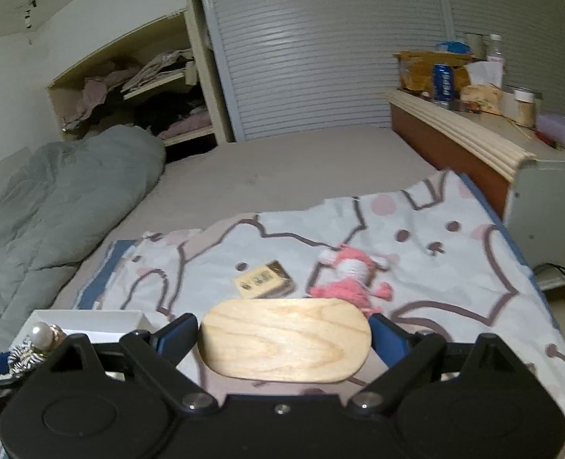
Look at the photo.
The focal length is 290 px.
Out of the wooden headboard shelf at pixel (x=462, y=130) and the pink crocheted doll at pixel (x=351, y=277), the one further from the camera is the wooden headboard shelf.
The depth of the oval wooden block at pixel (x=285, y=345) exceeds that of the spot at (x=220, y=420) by 67 millimetres.
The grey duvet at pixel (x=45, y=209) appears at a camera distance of 686 millimetres.
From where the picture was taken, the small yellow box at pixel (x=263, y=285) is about 390 millimetres away.
